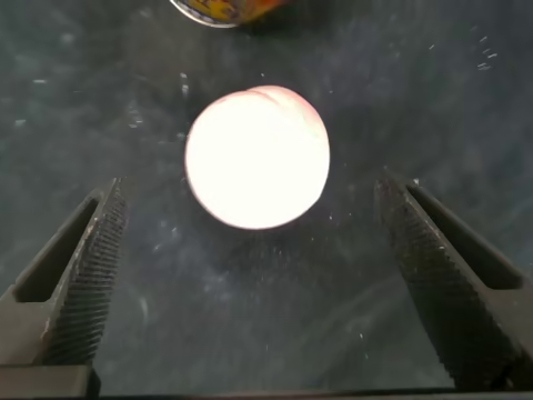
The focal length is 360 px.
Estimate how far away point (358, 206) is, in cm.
21.9
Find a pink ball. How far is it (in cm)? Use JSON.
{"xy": [258, 158], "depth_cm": 16.1}
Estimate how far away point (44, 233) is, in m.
0.18
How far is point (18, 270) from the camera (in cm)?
18.7
